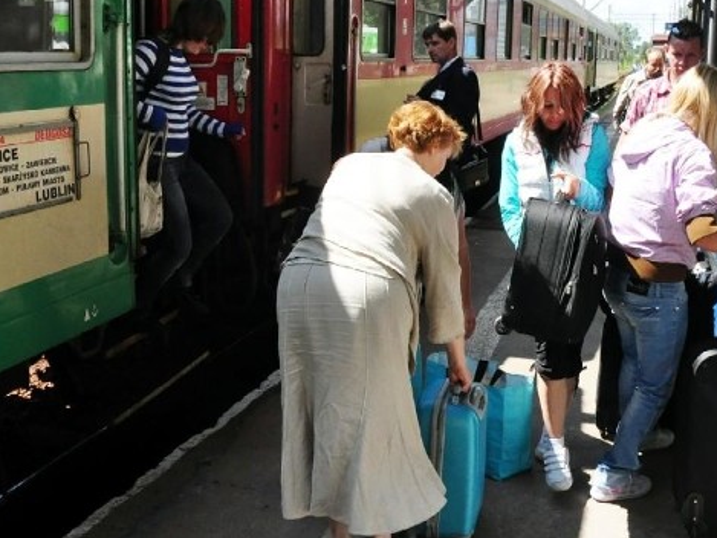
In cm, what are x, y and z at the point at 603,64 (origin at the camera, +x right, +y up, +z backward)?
(775, 647, -3557)

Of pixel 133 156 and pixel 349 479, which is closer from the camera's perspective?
pixel 349 479

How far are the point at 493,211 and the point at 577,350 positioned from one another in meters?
7.71

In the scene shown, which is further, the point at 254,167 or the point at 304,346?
the point at 254,167

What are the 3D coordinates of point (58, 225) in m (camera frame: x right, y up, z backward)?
(-1.00, 0.14, -3.72)

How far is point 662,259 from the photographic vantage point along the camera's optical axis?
13.2ft

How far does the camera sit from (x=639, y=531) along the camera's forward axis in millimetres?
4056

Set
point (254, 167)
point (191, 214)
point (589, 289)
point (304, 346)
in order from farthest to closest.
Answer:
1. point (254, 167)
2. point (191, 214)
3. point (589, 289)
4. point (304, 346)

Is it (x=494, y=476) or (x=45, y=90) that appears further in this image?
(x=494, y=476)

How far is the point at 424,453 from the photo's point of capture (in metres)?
3.52

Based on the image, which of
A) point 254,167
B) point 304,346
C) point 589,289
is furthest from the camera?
point 254,167

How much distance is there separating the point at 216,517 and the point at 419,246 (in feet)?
4.73

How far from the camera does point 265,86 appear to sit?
6.40m

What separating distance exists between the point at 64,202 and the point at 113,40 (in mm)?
676

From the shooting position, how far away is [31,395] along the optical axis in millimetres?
5409

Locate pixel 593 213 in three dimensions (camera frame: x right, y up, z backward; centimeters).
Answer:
(86, 20, -410)

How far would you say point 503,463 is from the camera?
175 inches

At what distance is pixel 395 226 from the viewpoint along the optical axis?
3.36 metres

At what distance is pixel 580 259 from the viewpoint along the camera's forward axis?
402 centimetres

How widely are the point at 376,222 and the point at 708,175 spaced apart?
1282 mm

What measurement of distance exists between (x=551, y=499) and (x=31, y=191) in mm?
2239

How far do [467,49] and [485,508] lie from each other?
24.6 feet

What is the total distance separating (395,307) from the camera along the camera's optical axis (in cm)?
332
